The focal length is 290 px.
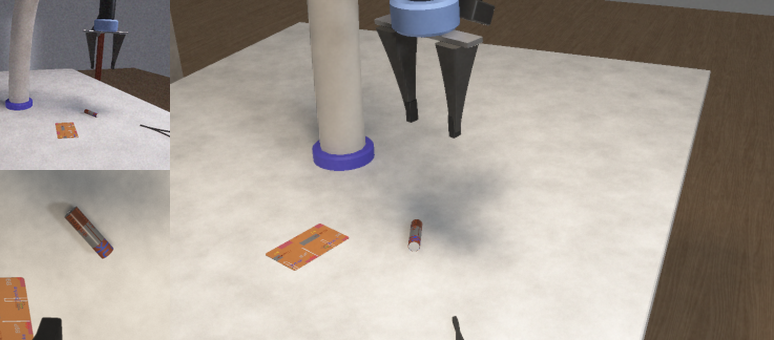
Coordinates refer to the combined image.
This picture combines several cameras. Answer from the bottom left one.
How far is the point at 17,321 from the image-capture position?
1.015ft

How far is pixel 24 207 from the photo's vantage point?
26.1 cm

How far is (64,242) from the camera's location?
27.1cm

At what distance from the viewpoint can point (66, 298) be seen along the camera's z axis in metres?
0.295

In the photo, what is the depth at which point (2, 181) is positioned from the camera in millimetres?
254

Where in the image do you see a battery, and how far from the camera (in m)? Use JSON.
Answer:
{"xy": [88, 232], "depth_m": 0.251}

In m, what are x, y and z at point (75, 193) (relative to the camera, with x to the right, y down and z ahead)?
(-0.008, -0.053, 0.253)

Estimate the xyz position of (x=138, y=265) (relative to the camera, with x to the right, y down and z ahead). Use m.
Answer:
(0.050, 0.010, 0.275)

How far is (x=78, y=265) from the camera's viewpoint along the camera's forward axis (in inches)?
11.01

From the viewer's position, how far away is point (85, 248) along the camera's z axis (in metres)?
0.272

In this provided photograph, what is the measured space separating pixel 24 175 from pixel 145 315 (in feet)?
0.577

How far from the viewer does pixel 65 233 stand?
0.268 m

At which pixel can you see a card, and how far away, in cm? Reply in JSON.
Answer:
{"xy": [2, 312], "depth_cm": 30.6}
